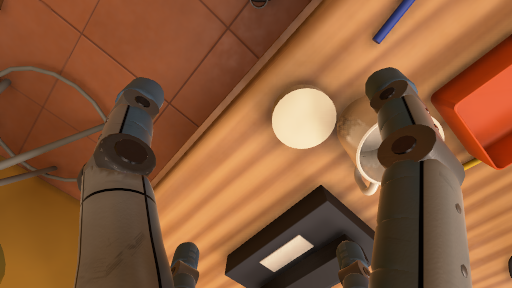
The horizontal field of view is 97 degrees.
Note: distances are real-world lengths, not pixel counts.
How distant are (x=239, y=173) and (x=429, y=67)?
0.322m

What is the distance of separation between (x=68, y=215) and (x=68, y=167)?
0.907 feet

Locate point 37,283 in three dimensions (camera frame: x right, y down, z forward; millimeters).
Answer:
(-991, 633, 1029)

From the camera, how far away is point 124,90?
3.38 inches

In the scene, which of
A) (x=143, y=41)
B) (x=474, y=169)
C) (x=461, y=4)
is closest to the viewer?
(x=461, y=4)

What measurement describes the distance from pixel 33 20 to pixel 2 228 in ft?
3.156

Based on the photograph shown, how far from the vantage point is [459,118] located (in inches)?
11.51

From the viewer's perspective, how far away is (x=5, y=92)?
1.102 m

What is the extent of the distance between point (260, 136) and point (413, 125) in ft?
1.000

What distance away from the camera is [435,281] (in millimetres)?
38

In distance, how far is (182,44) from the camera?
990 millimetres

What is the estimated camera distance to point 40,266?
3.522 ft

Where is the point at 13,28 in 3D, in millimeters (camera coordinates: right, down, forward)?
(-1045, -498, 977)

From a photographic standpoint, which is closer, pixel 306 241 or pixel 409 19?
pixel 409 19

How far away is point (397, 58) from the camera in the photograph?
12.14 inches

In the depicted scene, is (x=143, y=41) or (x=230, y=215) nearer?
(x=230, y=215)

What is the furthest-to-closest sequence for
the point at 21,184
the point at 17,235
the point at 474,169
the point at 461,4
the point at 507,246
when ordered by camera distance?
1. the point at 21,184
2. the point at 17,235
3. the point at 507,246
4. the point at 474,169
5. the point at 461,4

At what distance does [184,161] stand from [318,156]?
230 millimetres

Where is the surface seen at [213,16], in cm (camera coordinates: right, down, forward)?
(-17.6, -52.9, 94.0)

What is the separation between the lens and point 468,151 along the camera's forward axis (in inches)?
14.07

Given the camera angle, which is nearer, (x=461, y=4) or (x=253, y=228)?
(x=461, y=4)

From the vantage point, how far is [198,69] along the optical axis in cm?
103.4

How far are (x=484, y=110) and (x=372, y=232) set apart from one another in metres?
0.263
